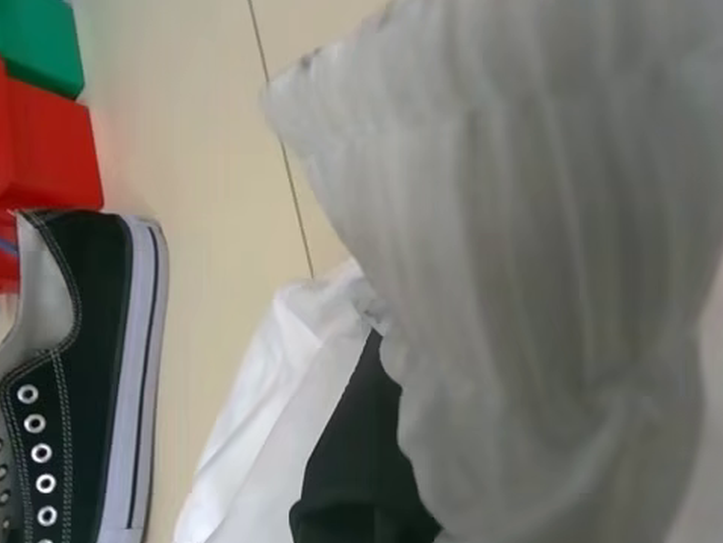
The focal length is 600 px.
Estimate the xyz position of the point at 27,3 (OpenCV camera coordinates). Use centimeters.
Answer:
(-28.0, -22.6, 51.0)

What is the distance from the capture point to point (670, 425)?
7.6 centimetres

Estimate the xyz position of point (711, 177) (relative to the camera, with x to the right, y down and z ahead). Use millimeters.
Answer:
(46, -12, 77)

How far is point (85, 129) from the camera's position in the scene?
1.561 feet

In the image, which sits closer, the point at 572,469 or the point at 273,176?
the point at 572,469

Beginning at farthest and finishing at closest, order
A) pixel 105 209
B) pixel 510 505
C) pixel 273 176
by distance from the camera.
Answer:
pixel 105 209 > pixel 273 176 > pixel 510 505

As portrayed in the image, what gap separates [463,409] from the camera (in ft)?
0.239

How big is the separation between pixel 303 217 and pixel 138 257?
13.0cm

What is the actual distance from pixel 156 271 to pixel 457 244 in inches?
12.69

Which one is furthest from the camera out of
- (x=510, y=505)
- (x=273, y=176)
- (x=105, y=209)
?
(x=105, y=209)

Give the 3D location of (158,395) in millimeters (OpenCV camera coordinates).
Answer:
(-119, 73, 354)

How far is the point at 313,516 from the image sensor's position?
0.218 ft

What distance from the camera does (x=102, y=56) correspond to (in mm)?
490

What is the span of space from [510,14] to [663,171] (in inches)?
1.07

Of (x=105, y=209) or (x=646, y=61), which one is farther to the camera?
(x=105, y=209)

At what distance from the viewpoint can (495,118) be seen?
7.0 cm

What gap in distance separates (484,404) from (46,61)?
20.78 inches

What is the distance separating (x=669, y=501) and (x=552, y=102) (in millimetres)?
52

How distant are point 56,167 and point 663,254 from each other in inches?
17.63

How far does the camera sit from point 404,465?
0.070m

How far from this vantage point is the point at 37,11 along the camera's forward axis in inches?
20.15

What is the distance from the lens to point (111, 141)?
456 mm

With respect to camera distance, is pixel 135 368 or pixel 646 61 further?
pixel 135 368
